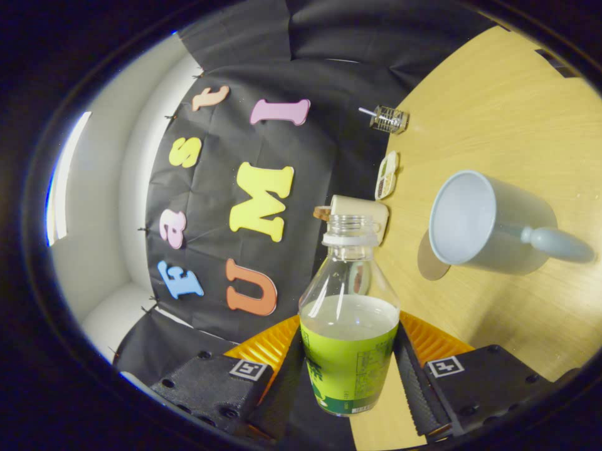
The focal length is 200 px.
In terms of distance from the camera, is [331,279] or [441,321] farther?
[441,321]

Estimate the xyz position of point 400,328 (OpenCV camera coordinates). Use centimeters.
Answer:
(5.6, 7.2, 9.5)

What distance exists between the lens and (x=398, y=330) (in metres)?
0.095

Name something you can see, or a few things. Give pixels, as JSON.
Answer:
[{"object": "small glass jar", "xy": [389, 119]}, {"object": "pale grey cup", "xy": [490, 222]}, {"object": "clear plastic bottle", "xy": [348, 326]}, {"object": "small compartment box", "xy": [387, 175]}, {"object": "wooden table", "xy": [502, 112]}]

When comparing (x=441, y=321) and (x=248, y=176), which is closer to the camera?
(x=441, y=321)

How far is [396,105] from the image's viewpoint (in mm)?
654

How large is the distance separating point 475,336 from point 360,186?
724 millimetres

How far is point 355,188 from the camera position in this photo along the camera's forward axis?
76.9 cm

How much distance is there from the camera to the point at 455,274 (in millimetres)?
198

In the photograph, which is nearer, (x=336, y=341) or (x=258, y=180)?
(x=336, y=341)

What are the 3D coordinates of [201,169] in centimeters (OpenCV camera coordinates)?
(-54.3, -33.2, 93.7)

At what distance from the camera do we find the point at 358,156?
744mm

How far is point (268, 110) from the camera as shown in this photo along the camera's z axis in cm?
79.4

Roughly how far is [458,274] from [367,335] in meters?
0.199

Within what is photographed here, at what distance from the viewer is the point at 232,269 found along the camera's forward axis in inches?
38.63

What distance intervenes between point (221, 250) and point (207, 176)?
43.6 centimetres

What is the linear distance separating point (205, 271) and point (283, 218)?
1.970ft

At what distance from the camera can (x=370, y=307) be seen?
0.298 ft
